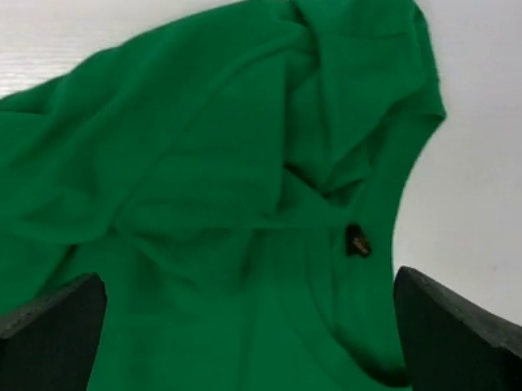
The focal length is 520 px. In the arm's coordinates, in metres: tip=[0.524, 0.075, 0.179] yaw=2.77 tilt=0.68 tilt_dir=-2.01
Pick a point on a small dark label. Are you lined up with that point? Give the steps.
Small dark label: pixel (356, 242)
Where the gripper would land if it went straight down: (244, 204)
Gap right in the image ≈ 0.061 m
Gap up in the image ≈ -0.024 m
Image right, in the arm's axes = (cos(yaw), sin(yaw)) = (cos(2.77), sin(2.77)) = (-0.932, 0.363)
Image up, in the arm's axes = (-sin(yaw), cos(yaw)) = (-0.363, -0.932)
Move = gap right × image right + gap up × image up = 0.061 × (-0.932, 0.363) + (-0.024) × (-0.363, -0.932) = (-0.048, 0.045) m
Target = tip + move = (0.524, 0.075) + (-0.048, 0.045) = (0.476, 0.120) m
Distance to move = √((-0.048)² + 0.045²) = 0.066 m
Lined up (within 0.02 m)? 0.066 ≥ 0.02, so no
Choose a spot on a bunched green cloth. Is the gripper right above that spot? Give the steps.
Bunched green cloth: pixel (199, 249)
Where the gripper would land if it went straight down: (244, 204)
Gap right in the image ≈ -0.025 m
Gap up in the image ≈ -0.026 m
Image right, in the arm's axes = (cos(yaw), sin(yaw)) = (cos(2.77), sin(2.77)) = (-0.932, 0.363)
Image up, in the arm's axes = (-sin(yaw), cos(yaw)) = (-0.363, -0.932)
Move = gap right × image right + gap up × image up = -0.025 × (-0.932, 0.363) + (-0.026) × (-0.363, -0.932) = (0.033, 0.015) m
Target = tip + move = (0.524, 0.075) + (0.033, 0.015) = (0.557, 0.090) m
Distance to move = √(0.033² + 0.015²) = 0.036 m
Lined up (within 0.02 m)? 0.036 ≥ 0.02, so no
